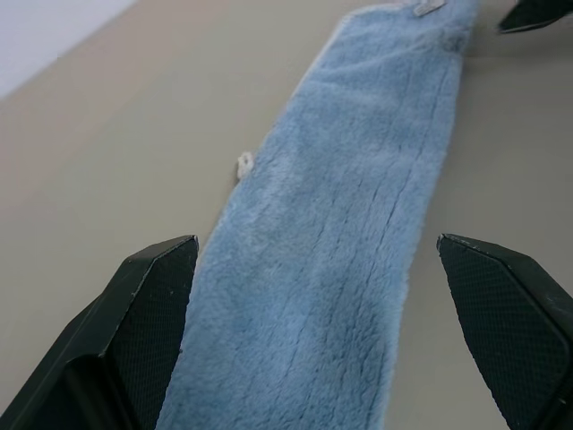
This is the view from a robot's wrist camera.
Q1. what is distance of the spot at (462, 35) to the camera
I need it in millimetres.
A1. ~241 millimetres

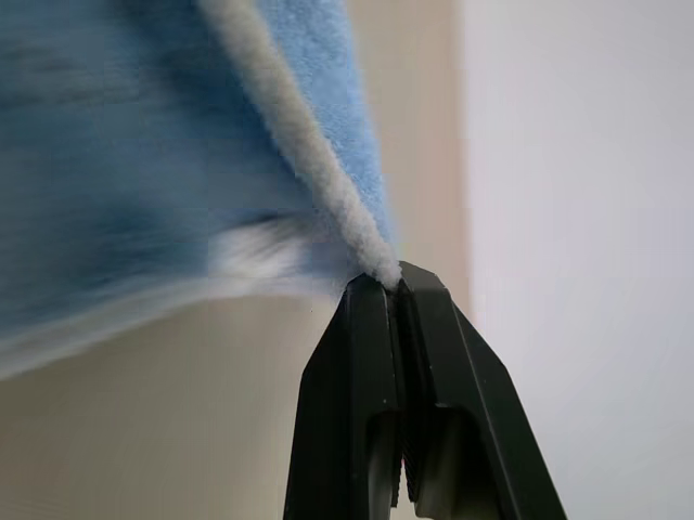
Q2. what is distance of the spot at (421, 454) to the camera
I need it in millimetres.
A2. ~63 millimetres

